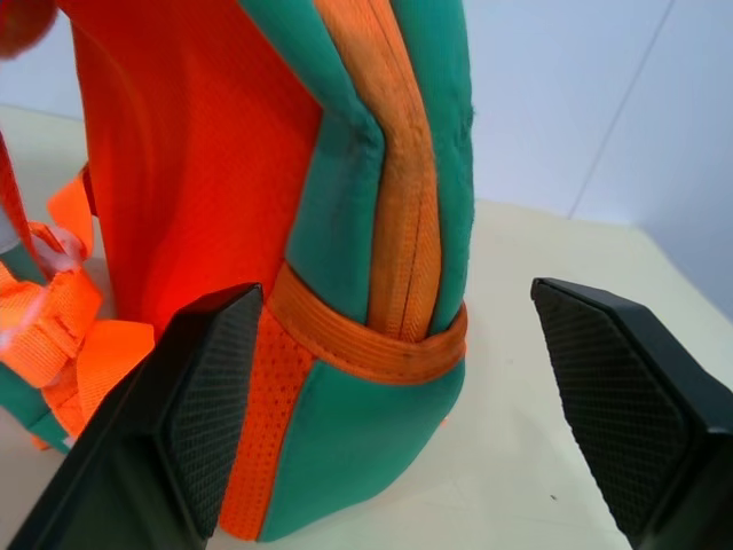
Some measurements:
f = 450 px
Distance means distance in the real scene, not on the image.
[request] What's the as-the-crow-flies distance from point <233, 408> to point <684, 516>? Reply in plain English.
[reply] The straight-line distance between point <233, 408> and point <684, 516> is 7.0 centimeters.
[request] In terms of depth, which comes first from the camera: point <651, 435> or point <375, 256>? Reply in plain English.
[reply] Of point <651, 435> and point <375, 256>, nearest the camera position is point <651, 435>.
[request] Would point <684, 516> be farther from the viewpoint than point <362, 160>? Return a boolean.
[reply] False
[request] How far does point <233, 408> lie from the point of view of this shot? Reply in plain English.
[reply] Seen from the camera, point <233, 408> lies at a depth of 8.0 centimeters.
[request] Looking at this photo, what's the depth of point <239, 287>? Reply in plain English.
[reply] The photo places point <239, 287> at a depth of 9.5 centimeters.
[request] I want to know how far point <451, 170> is from the camera. Reply in plain English.
[reply] In this image, the depth of point <451, 170> is roughly 10.0 centimeters.
